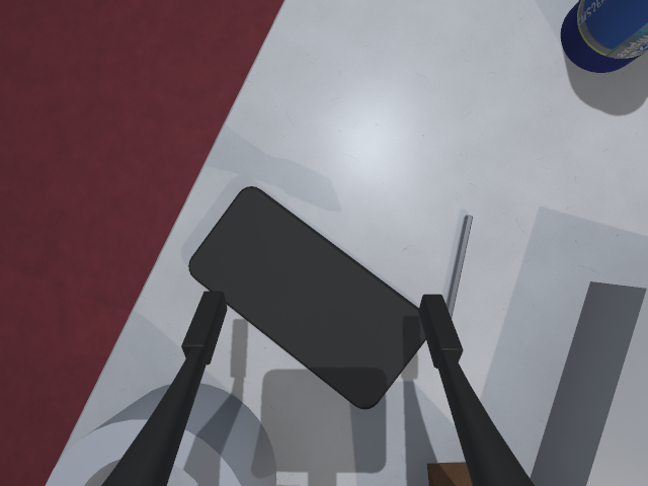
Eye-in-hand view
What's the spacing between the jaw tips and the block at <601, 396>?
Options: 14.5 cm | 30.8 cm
14.5 cm
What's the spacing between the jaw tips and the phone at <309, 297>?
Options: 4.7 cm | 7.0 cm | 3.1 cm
4.7 cm
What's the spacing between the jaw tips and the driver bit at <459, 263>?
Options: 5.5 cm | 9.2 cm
9.2 cm
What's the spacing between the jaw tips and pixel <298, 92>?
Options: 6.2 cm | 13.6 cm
13.6 cm
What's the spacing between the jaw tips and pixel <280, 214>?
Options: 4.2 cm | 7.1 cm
7.1 cm
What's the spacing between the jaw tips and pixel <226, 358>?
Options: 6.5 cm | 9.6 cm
9.6 cm
